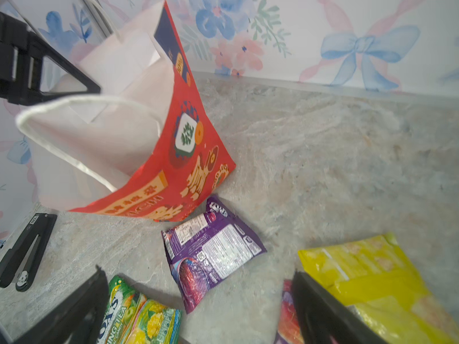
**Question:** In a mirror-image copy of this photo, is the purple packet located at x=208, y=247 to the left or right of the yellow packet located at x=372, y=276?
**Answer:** Right.

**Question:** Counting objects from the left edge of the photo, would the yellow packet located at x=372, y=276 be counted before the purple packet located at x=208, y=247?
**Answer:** No.

